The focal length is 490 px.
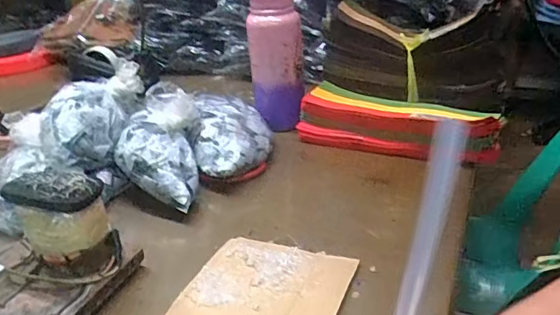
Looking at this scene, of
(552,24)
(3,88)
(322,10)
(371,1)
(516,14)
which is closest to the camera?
(371,1)

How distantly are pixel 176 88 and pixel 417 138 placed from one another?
365mm

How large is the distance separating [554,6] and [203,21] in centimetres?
191.1

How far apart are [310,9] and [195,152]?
45.1 centimetres

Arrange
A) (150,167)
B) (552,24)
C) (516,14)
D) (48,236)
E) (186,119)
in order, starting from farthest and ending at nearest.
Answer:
1. (552,24)
2. (516,14)
3. (186,119)
4. (150,167)
5. (48,236)

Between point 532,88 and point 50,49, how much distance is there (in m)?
2.312

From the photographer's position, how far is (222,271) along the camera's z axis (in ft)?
1.764

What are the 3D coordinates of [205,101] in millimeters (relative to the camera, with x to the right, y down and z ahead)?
(-124, -93, 805)

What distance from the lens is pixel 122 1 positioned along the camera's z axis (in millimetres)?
1253

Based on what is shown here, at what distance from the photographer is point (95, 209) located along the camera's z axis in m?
0.499

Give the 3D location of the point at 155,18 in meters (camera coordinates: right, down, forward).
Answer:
(-0.317, -0.353, 1.230)

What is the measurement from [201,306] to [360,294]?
0.536ft

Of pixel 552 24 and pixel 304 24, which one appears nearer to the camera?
pixel 304 24

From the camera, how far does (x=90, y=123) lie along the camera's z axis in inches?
26.92

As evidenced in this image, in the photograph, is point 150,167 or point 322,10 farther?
point 322,10

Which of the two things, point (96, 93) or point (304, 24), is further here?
point (304, 24)

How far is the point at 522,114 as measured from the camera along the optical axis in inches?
99.72

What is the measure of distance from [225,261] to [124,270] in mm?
111

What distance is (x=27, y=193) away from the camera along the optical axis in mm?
486

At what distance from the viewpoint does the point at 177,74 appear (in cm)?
127.7

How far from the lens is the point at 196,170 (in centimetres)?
68.4

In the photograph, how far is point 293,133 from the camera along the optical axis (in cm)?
83.6

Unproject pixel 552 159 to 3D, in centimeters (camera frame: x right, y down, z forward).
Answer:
(49.6, 0.3, 88.4)
